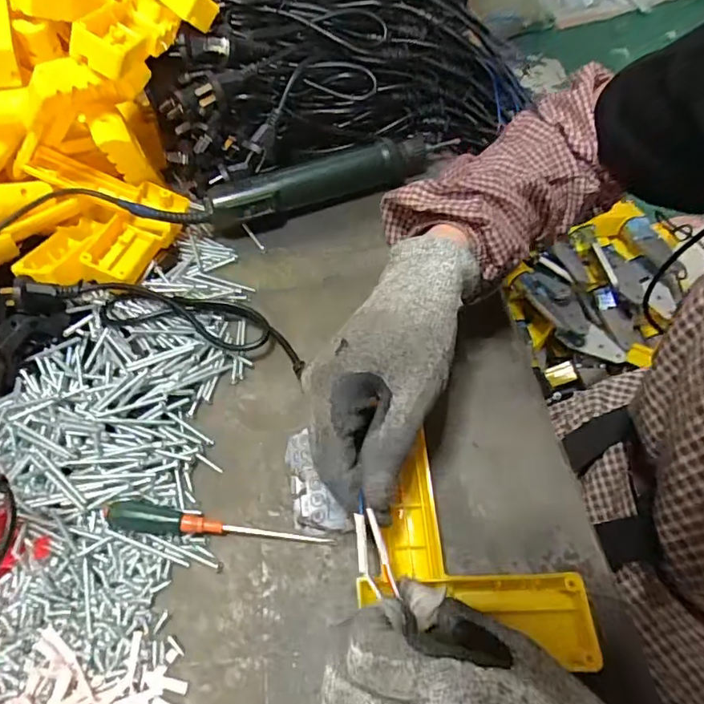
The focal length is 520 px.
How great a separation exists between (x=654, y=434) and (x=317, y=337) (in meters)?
0.245

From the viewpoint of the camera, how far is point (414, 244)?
0.297 meters

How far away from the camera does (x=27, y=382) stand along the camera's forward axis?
37.8 centimetres

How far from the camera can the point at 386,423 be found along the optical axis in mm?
268

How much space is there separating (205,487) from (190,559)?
1.81 inches

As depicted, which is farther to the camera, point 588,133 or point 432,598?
point 588,133

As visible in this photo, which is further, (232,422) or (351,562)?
(232,422)

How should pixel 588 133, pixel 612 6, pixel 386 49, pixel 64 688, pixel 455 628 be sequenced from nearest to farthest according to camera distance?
1. pixel 455 628
2. pixel 64 688
3. pixel 588 133
4. pixel 386 49
5. pixel 612 6

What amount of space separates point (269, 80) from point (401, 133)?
14.2 cm

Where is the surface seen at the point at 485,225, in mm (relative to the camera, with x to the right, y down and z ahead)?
(75, -73, 301)

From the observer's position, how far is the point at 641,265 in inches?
43.04

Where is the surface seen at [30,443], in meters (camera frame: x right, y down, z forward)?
(-0.226, 0.064, 0.351)

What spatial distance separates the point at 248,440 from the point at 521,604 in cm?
19.5

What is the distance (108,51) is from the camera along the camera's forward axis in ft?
1.238

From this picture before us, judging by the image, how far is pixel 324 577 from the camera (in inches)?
12.78

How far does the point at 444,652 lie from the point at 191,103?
46.5 centimetres

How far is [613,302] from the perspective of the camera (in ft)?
3.663

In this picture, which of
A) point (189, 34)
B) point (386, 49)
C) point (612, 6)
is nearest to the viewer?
point (189, 34)

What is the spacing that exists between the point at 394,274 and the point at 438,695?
0.194m

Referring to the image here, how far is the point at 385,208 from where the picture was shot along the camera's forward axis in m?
0.349

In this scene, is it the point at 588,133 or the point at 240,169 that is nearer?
the point at 588,133

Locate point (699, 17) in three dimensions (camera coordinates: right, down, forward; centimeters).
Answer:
(129.5, -126.0, 198.0)

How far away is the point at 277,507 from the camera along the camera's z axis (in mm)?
348
